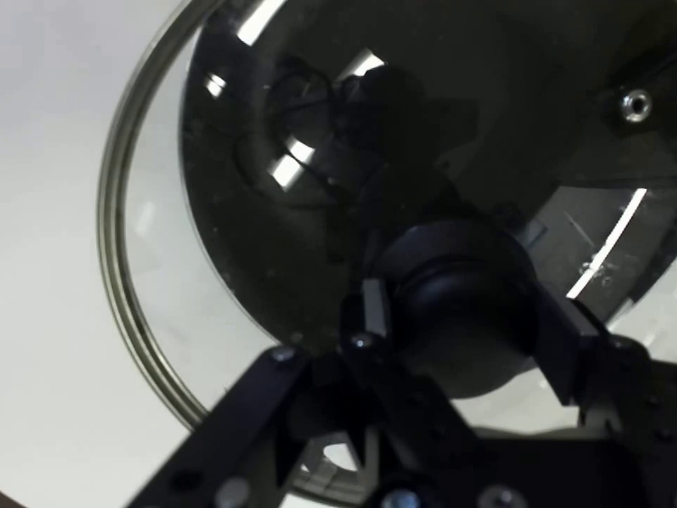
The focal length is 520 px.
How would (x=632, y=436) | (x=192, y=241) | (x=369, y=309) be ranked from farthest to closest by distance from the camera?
(x=192, y=241) → (x=369, y=309) → (x=632, y=436)

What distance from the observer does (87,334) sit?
1.237 ft

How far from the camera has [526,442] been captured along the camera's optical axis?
0.307 feet

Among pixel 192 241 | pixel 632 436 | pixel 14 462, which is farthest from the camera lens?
pixel 14 462

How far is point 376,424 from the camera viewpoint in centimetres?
10.3

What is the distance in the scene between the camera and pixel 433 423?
3.53 inches

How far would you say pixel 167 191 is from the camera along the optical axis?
0.332 meters

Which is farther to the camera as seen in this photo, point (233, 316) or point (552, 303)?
point (233, 316)

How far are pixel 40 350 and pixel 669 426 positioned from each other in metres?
0.401

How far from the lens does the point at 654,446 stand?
8.3cm

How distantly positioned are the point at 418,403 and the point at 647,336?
38.5 cm

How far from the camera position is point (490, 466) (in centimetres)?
7.7

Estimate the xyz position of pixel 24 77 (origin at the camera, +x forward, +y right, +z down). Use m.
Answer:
(0.302, -0.177, -0.100)

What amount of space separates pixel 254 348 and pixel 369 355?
280 millimetres

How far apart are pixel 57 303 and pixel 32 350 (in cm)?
4.6

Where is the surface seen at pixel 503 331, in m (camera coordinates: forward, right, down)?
(0.151, 0.049, 0.023)

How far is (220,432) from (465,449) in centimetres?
4.3

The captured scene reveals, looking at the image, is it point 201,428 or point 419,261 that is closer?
point 201,428

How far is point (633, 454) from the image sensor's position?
0.269 feet

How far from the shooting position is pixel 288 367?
0.113 m

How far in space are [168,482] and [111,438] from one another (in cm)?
38.7

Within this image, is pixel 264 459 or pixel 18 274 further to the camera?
pixel 18 274

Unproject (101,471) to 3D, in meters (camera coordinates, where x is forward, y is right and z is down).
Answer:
(0.436, -0.195, 0.180)
